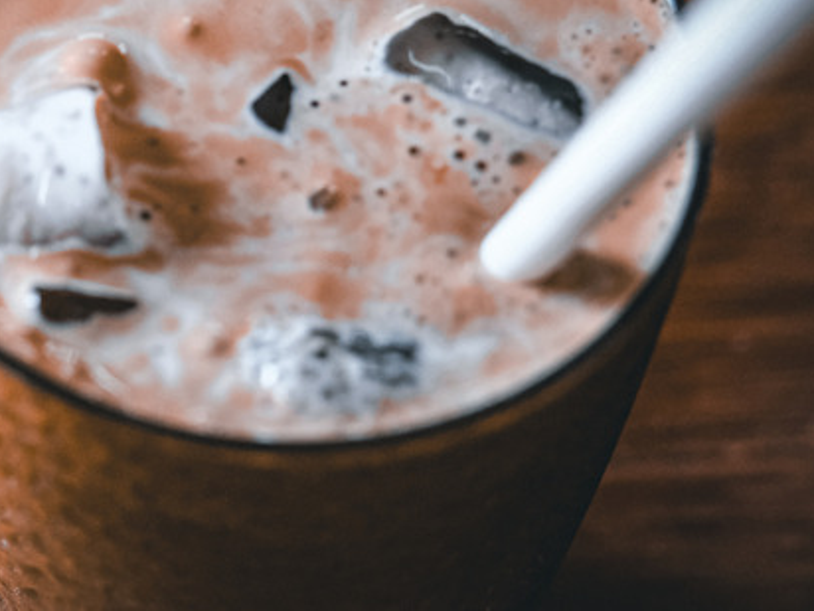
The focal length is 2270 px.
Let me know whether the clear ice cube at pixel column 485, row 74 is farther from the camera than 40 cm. No.
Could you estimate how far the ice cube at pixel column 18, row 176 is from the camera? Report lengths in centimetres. 21.3 cm.
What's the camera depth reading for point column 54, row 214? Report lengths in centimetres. 21.2 cm.
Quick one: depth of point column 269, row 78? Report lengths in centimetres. 22.4 cm.
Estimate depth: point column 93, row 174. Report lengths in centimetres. 21.4 cm.
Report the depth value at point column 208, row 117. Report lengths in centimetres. 22.1 cm.
